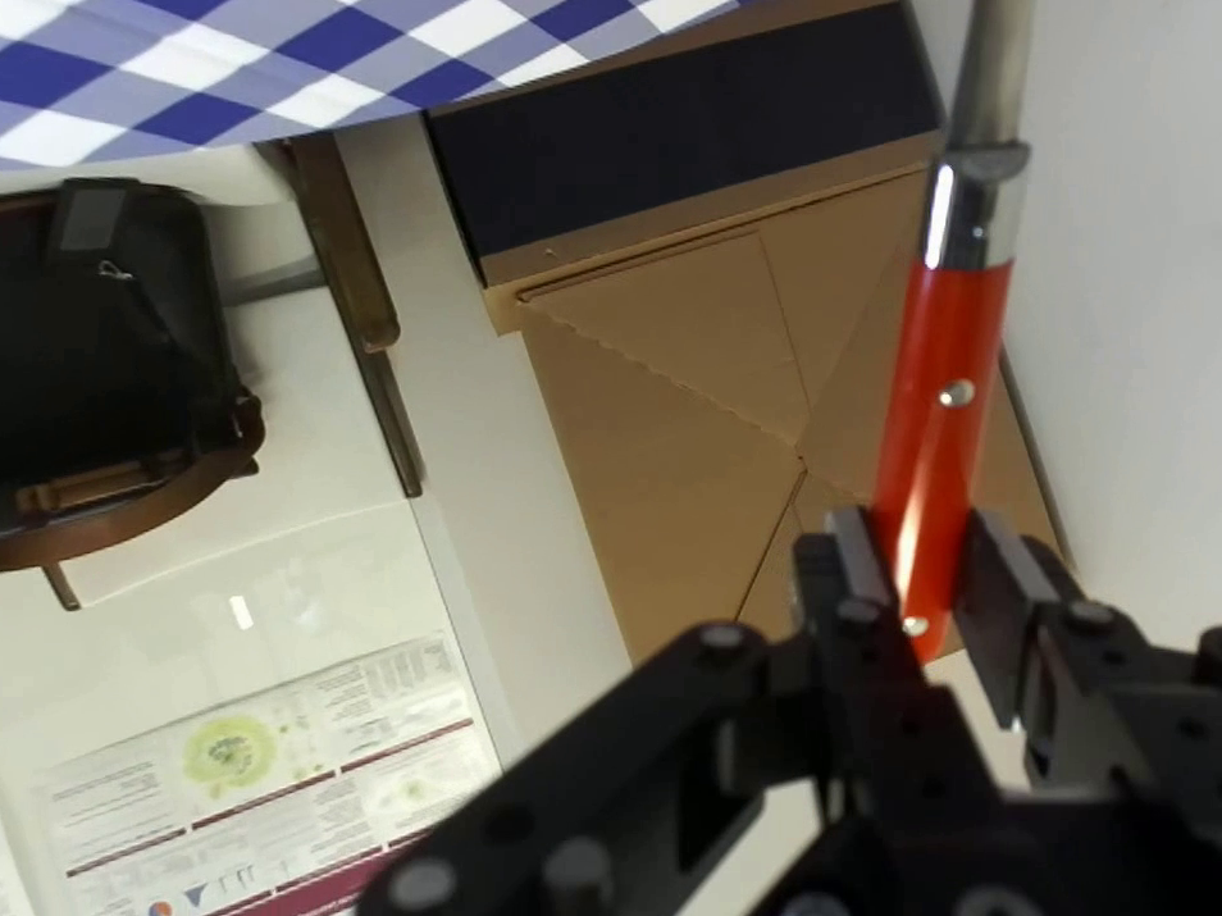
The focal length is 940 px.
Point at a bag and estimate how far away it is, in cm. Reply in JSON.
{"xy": [89, 408], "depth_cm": 97.6}
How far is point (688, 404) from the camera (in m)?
1.080
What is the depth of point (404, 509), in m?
1.297
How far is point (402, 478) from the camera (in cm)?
129.0
